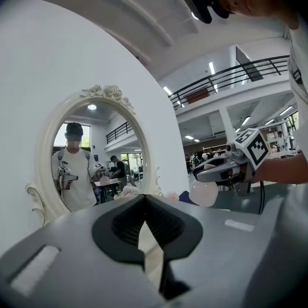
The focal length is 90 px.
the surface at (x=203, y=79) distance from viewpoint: 238.9 centimetres.
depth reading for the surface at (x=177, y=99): 312.7 centimetres.
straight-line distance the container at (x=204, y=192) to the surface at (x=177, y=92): 382.6 centimetres.
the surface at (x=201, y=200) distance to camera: 20.6 centimetres.
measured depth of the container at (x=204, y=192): 20.6 centimetres.
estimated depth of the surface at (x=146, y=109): 60.2 centimetres.
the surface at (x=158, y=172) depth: 58.7 centimetres.
